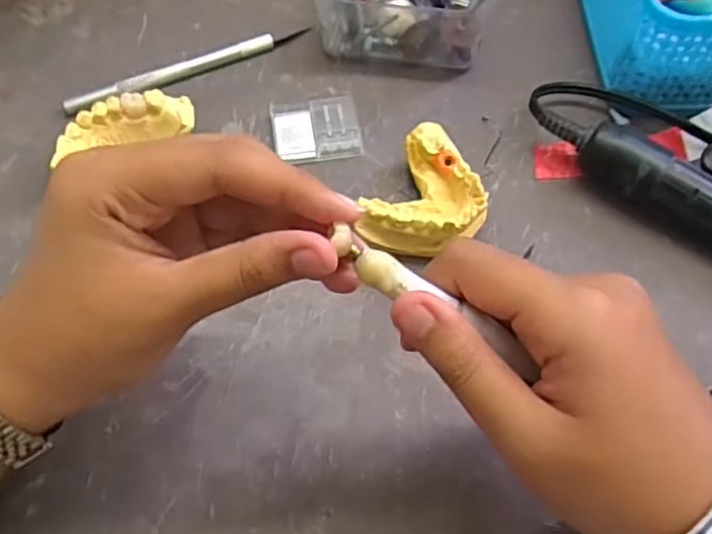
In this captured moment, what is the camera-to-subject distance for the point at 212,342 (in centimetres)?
29.6

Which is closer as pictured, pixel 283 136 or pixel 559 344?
pixel 559 344

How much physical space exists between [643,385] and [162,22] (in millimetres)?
325

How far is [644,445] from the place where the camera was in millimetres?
182

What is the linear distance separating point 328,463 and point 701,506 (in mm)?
139

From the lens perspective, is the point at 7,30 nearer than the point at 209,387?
No

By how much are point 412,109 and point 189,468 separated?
8.24 inches

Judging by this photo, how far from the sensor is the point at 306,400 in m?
0.284

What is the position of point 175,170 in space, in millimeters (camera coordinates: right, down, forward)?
(-51, -27, 190)

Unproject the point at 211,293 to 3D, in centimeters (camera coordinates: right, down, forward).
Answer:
(-4.3, 0.8, 19.9)

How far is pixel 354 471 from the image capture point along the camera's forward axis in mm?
270

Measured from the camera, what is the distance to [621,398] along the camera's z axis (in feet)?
0.593

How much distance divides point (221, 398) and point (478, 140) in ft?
0.592

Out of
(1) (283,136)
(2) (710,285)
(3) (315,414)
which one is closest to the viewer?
(3) (315,414)

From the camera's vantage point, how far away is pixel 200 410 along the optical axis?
11.11 inches

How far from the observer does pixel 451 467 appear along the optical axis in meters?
0.272

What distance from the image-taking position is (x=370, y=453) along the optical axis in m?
0.274

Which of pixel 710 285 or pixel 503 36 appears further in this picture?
pixel 503 36

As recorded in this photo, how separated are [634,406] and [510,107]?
0.694ft

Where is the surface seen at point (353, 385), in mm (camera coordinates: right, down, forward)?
(-1, 51, 286)

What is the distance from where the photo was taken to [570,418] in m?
0.183

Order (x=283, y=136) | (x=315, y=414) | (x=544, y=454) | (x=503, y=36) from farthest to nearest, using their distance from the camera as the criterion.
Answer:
(x=503, y=36), (x=283, y=136), (x=315, y=414), (x=544, y=454)

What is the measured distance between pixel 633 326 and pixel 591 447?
0.036m
